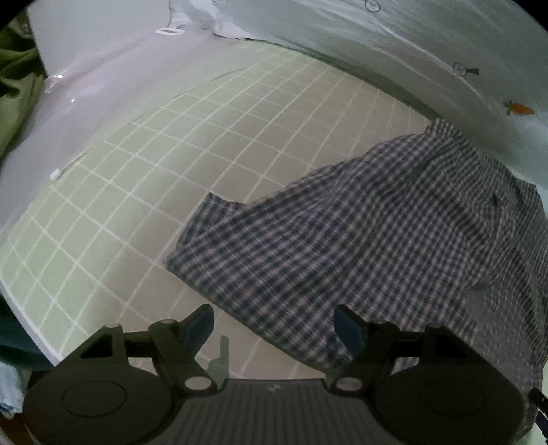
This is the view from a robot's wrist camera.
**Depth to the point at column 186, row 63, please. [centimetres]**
34.0cm

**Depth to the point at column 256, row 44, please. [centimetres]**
41.8cm

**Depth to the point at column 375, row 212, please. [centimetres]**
21.7cm

